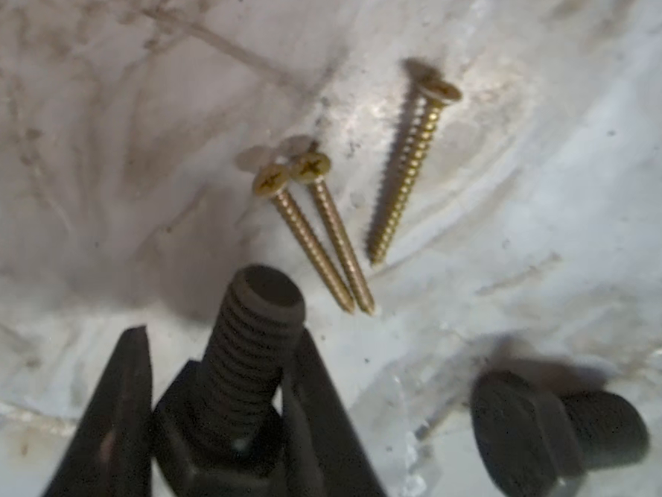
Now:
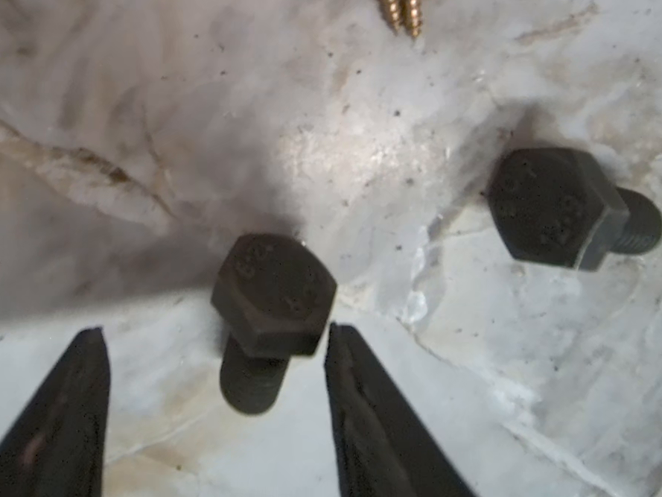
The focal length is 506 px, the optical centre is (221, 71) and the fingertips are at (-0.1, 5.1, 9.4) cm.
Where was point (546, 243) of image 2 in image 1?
[514, 487]
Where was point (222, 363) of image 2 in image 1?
out of view
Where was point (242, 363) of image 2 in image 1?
out of view
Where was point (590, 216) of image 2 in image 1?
[548, 481]
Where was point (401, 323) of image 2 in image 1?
[403, 496]
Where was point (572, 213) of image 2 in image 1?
[532, 471]
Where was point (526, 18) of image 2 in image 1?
[485, 276]
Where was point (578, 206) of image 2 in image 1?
[537, 468]
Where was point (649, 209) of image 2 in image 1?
[633, 422]
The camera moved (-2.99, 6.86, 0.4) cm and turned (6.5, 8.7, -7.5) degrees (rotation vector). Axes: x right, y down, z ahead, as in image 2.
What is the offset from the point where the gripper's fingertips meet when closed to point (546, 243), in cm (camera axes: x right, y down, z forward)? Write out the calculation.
Match in image 1: (514, 487)
Lens distortion: small
With the camera's turn undone = (514, 487) rotated by (-6.5, -8.7, 7.5) degrees = (384, 592)
Parallax in y = 592 - 243 = 349 px
Pixels from centre = 592 - 71 = 521 px
Depth = (focal length × move down - pixels from centre × move ahead) / parallax = (506 × 6.86 - 521 × 0.4) / 349 = (3471.16 - 208.4) / 349 = 3262.76 / 349 = 9.3 cm
Right of the camera ≈ 6.0 cm
Down from the camera ≈ 3.0 cm
From the fingertips = (right, down, depth) - fingertips = (6.0, 3.0, 9.3) - (-0.1, 5.1, 9.4) = (6.1, -2.1, -0.1) cm
Between the fingers? no
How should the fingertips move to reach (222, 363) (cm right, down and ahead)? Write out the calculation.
Match in image 1: out of view, so can't triangulate
Depth by eye ≈ 11.0 cm
Right of the camera ≈ 0.0 cm
Down from the camera ≈ 5.9 cm
From the fingertips = (right, down, depth) - fingertips = (0.0, 5.9, 11.0) - (-0.1, 5.1, 9.4) = (0.1, 0.8, 1.6) cm
Between the fingers? maybe
